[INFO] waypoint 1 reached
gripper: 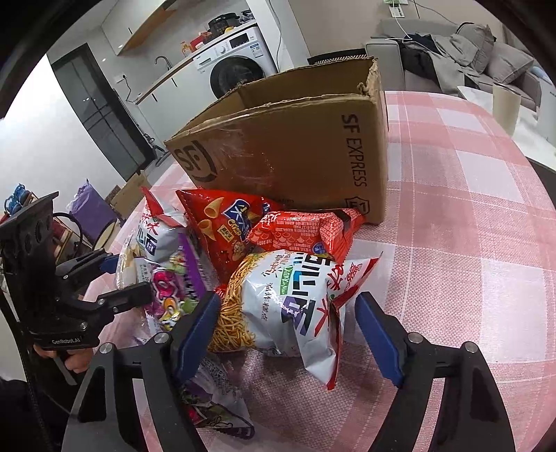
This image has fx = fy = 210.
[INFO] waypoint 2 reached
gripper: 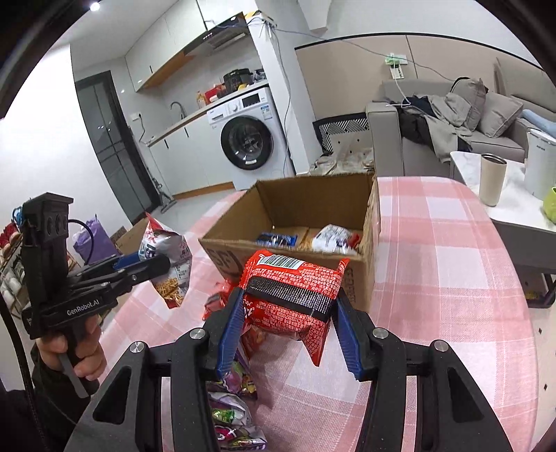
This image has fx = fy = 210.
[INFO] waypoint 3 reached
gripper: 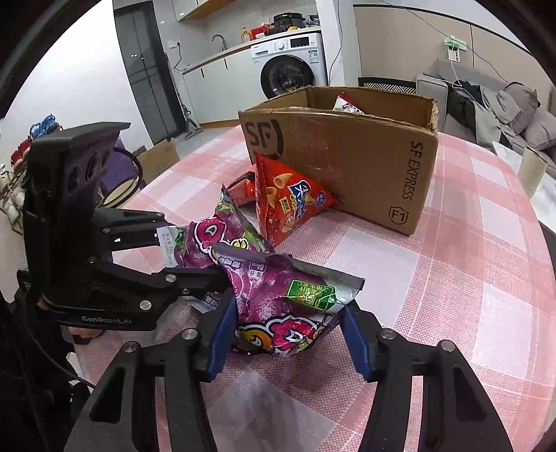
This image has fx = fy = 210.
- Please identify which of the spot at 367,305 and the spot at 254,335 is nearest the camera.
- Between the spot at 254,335 and the spot at 367,305, the nearer to the camera turns out to be the spot at 254,335.
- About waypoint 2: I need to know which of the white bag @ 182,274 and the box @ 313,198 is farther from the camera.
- Of the white bag @ 182,274 and the box @ 313,198, the more remote from the camera is the box.
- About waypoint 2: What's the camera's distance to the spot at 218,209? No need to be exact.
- Measured from the camera, the spot at 218,209 is 0.67 m away.
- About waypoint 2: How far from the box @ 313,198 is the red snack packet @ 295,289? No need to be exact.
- The direct distance between the red snack packet @ 295,289 and the box @ 313,198 works out to 0.26 m.
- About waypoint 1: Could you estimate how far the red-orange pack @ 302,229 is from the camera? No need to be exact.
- From where the picture was taken, the red-orange pack @ 302,229 is about 0.14 m away.
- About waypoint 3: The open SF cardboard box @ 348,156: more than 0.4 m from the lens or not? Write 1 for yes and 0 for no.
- 0
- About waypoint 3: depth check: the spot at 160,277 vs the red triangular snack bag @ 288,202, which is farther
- Out of the spot at 160,277 and the red triangular snack bag @ 288,202, the one further from the camera is the red triangular snack bag @ 288,202.
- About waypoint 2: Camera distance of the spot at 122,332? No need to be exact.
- The spot at 122,332 is at a depth of 0.32 m.
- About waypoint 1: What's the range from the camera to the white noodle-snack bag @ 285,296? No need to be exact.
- The camera sees the white noodle-snack bag @ 285,296 at a depth of 0.11 m.
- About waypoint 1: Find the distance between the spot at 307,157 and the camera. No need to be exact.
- The distance between the lens and the spot at 307,157 is 0.14 m.
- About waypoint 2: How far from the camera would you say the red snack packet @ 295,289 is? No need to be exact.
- From where the picture was taken, the red snack packet @ 295,289 is about 0.11 m away.
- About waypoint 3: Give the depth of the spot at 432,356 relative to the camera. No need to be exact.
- Looking through the camera, the spot at 432,356 is about 0.06 m away.
